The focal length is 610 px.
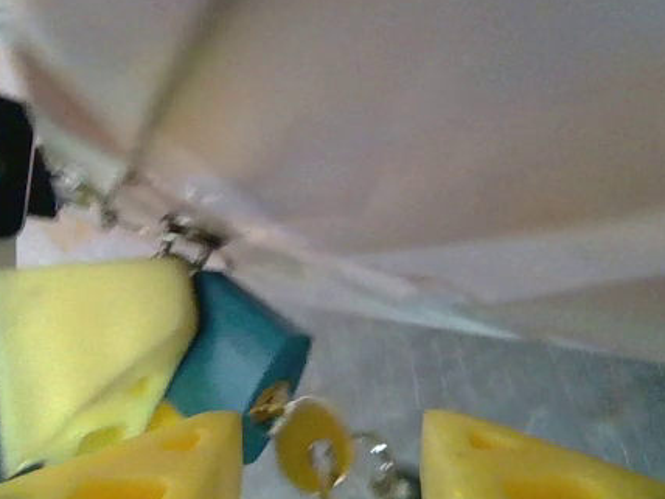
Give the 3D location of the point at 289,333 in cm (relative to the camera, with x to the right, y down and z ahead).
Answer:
(-0.7, 1.3, 9.7)

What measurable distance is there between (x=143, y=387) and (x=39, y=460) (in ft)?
0.062

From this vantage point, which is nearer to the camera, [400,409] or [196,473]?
[196,473]

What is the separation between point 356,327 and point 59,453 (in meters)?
0.223

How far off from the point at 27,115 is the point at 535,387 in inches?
6.76

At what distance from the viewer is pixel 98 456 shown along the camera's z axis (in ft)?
0.253

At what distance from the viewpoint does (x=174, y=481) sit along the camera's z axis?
0.072m

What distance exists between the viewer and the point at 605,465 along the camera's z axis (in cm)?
7.5

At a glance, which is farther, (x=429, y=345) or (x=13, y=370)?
(x=429, y=345)

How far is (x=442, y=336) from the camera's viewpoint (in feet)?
0.792

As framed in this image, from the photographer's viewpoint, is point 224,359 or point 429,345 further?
point 429,345

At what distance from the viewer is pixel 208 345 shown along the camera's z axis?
0.101m

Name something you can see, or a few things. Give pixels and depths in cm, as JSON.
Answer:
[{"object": "key", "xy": [308, 445], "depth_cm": 9.7}, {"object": "bluish padlock", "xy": [235, 362], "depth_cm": 9.8}]

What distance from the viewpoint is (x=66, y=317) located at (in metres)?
0.101

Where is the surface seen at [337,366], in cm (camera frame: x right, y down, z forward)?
(0.3, 6.3, 33.5)

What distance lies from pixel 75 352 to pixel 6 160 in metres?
0.092

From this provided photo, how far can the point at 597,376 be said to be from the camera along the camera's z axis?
170mm

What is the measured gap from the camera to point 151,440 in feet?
0.265
